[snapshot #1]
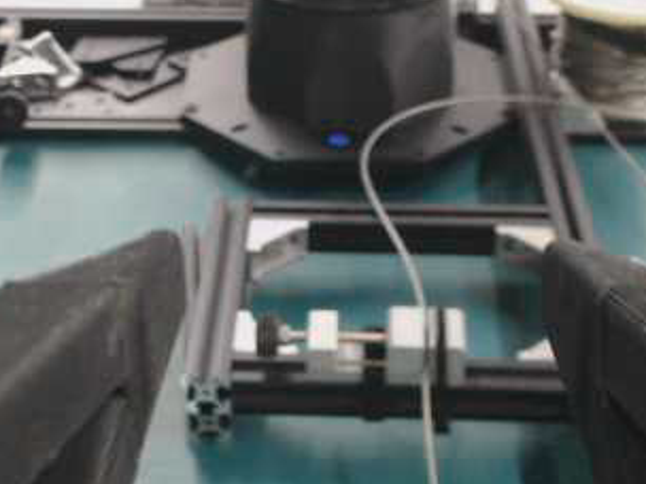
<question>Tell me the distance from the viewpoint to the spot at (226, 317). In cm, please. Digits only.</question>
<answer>60.5</answer>
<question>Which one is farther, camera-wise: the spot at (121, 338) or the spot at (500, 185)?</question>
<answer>spot at (500, 185)</answer>
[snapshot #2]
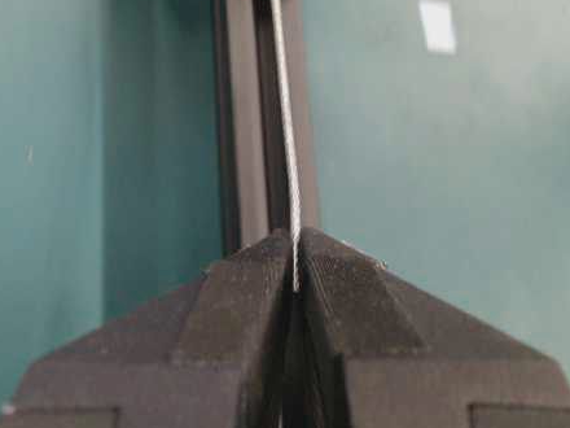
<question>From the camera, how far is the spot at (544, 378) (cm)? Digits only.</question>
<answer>9.2</answer>
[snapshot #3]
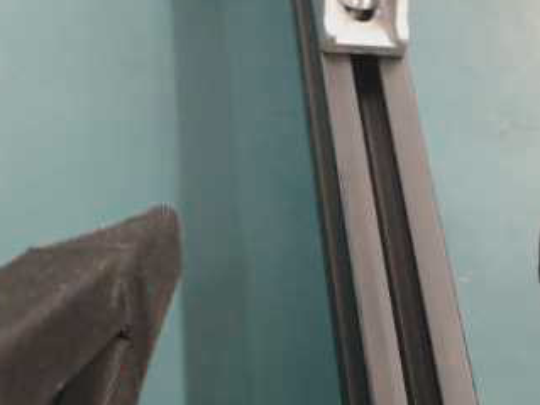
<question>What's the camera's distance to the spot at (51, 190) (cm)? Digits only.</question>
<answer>24.2</answer>
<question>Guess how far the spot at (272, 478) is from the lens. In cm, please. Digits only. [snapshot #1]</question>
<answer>56.5</answer>
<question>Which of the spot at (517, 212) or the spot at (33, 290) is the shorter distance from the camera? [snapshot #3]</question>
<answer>spot at (33, 290)</answer>
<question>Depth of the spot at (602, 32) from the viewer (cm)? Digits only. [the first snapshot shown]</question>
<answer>84.6</answer>
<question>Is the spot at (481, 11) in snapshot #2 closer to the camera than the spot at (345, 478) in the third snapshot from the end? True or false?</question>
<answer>True.</answer>
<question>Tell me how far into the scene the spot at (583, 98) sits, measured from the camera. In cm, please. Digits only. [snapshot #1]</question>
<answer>87.4</answer>
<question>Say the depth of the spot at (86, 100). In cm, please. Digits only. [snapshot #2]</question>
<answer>22.5</answer>
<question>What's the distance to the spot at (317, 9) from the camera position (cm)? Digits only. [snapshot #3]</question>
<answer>23.6</answer>
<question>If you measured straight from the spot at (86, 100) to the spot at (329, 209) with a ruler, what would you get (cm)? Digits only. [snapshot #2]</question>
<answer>7.4</answer>
